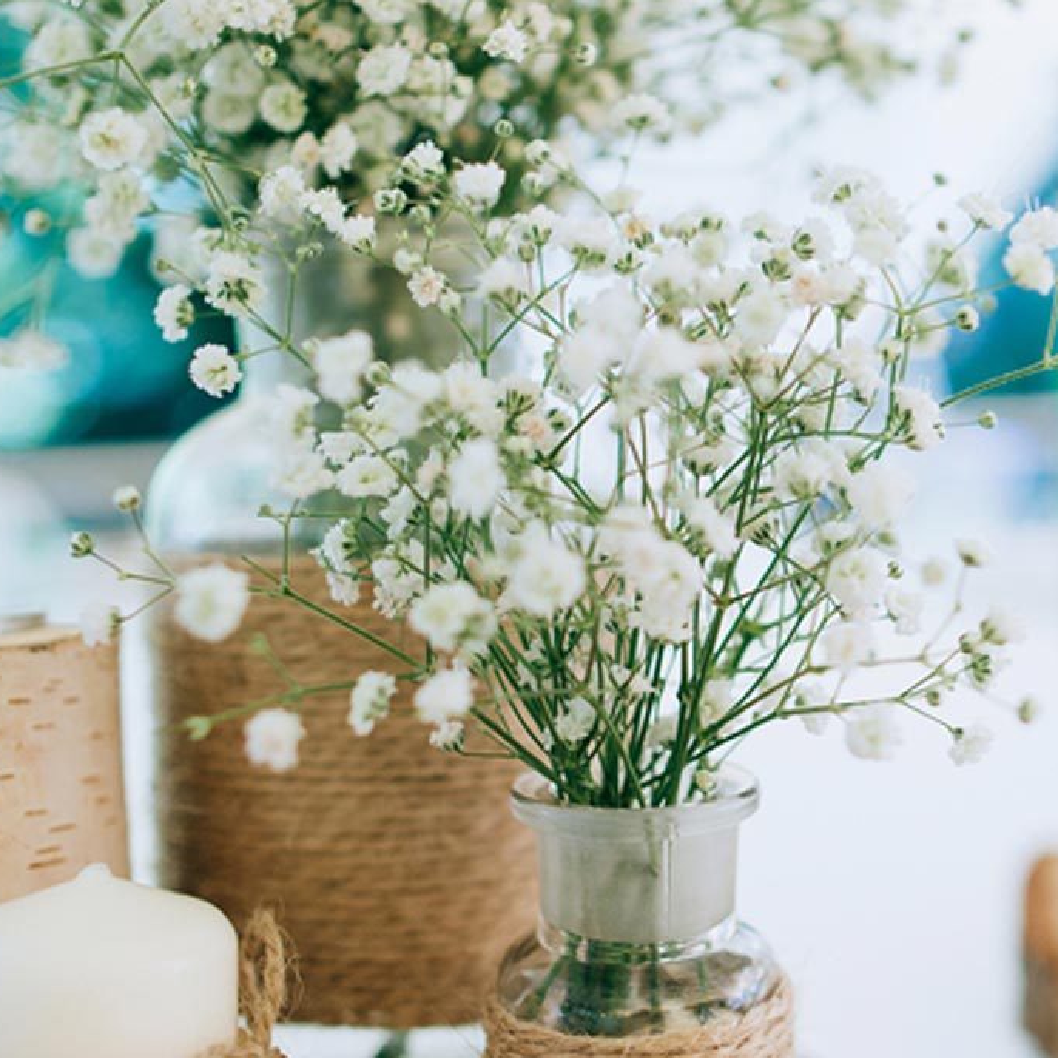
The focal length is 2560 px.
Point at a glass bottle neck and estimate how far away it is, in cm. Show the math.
Location: (634, 950)
Endpoints: (543, 946), (730, 943)
Size in pixels = √((730 - 543)² + (946 - 943)²) = 187 px
Real size ≈ 3.3 cm
Depth = focal length × real size / size in pixels = 2560 × 3.3 / 187 = 45.2 cm
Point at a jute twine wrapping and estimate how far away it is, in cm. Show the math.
Location: (341, 828)
Endpoints: (156, 617), (486, 998)
Size in pixels = √((486 - 156)² + (998 - 617)²) = 504 px
Real size ≈ 10.1 cm
Depth = focal length × real size / size in pixels = 2560 × 10.1 / 504 = 51.3 cm
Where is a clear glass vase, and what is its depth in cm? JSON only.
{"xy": [344, 810], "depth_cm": 51.1}
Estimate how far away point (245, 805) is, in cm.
51.5
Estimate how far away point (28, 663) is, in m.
0.468
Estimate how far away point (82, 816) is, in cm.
48.1
